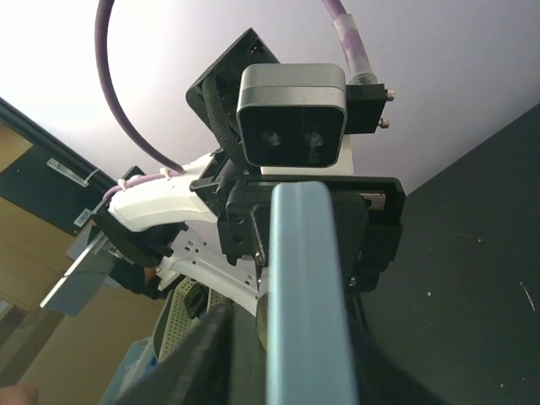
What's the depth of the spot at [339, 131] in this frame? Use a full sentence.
From the viewpoint of this photo, the spot at [339, 131] is 135 mm away.
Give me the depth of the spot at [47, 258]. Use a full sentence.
As far as I can tell, the spot at [47, 258] is 3238 mm from the camera.
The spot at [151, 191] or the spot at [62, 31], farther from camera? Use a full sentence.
For the spot at [151, 191] versus the spot at [62, 31], the deeper object is the spot at [62, 31].
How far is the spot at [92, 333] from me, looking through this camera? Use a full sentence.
The spot at [92, 333] appears at a camera distance of 2858 mm.
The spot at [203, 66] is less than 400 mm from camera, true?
No.
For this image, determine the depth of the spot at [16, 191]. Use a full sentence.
The photo places the spot at [16, 191] at a depth of 797 mm.
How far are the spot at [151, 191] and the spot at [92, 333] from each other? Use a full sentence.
A straight line from the spot at [151, 191] to the spot at [92, 333] would be 3063 mm long.
